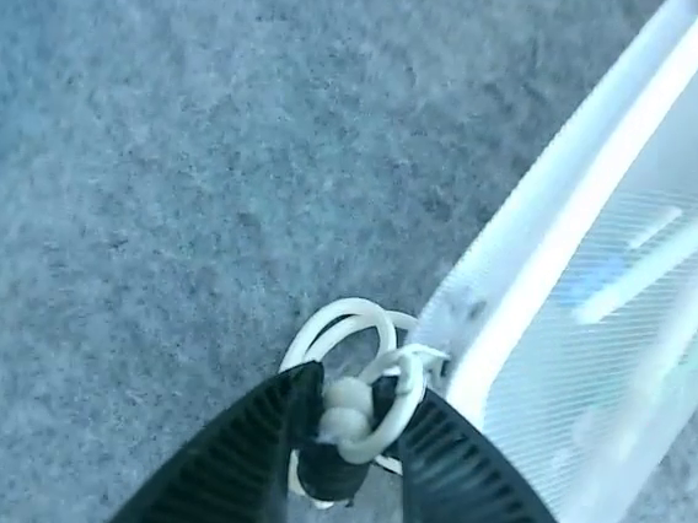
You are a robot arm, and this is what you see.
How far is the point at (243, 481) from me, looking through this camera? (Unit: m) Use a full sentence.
Looking through the camera, the point at (243, 481) is about 0.090 m away.

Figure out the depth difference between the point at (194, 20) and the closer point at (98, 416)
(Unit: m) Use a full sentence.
Along the optical axis, the point at (194, 20) lies beyond the point at (98, 416) by 0.032 m.

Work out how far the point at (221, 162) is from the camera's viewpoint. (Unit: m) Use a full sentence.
The camera sees the point at (221, 162) at a depth of 0.202 m.

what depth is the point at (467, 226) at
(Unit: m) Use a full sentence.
In camera coordinates, the point at (467, 226) has a depth of 0.214 m.

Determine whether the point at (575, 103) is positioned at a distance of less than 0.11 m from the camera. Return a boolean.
false

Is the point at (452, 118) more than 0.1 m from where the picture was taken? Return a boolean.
true

